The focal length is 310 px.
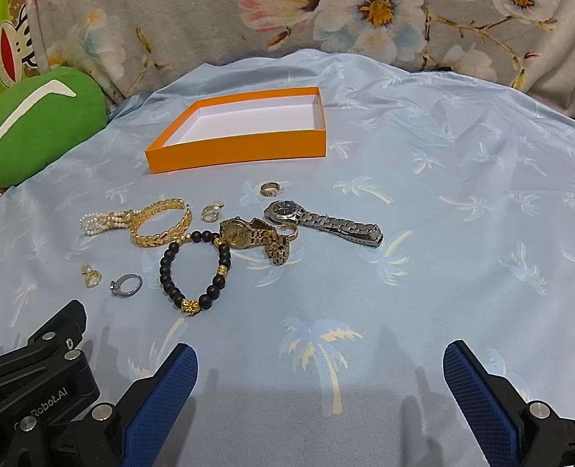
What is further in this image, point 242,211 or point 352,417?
point 242,211

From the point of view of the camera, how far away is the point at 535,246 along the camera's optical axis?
187 millimetres

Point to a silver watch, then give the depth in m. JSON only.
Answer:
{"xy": [323, 221], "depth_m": 0.226}

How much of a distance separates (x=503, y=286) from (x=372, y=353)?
0.104 meters

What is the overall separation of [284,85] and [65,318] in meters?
0.500

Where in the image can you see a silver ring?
(126, 284)

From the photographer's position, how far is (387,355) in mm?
139

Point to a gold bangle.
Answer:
[159, 226]

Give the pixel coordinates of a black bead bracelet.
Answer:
(194, 271)

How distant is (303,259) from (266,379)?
0.283ft

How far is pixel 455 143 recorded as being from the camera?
13.29 inches

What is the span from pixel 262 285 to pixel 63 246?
22.3 centimetres

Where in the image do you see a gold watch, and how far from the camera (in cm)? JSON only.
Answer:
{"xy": [254, 236], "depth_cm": 21.2}

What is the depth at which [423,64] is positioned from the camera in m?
0.535

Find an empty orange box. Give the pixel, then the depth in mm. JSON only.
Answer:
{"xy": [239, 147], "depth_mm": 318}

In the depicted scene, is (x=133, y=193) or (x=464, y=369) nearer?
(x=464, y=369)

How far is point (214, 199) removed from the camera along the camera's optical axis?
275 mm

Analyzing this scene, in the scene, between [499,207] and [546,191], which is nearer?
[499,207]

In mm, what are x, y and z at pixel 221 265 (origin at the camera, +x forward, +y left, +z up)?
(198, 43, -20)

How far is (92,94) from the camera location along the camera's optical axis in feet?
1.807

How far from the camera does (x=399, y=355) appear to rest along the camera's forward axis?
5.45 inches

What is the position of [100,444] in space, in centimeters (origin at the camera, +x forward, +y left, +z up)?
(5.1, 4.8, -4.9)

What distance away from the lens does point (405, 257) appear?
193 millimetres
